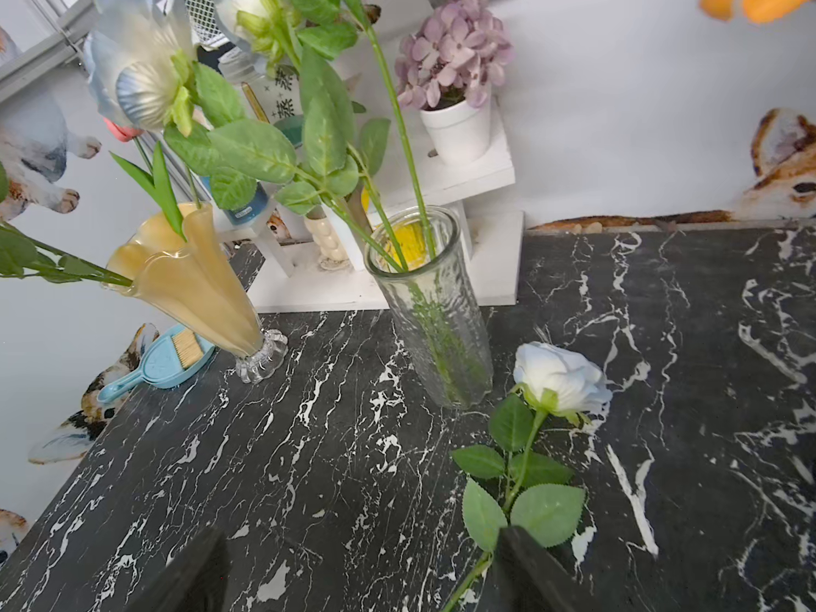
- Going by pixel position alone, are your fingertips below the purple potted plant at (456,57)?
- Yes.
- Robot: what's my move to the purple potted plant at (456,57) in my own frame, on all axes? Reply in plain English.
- To touch the purple potted plant at (456,57), the robot must shift its gripper 7.4 cm to the right, 14.2 cm up and 30.3 cm forward.
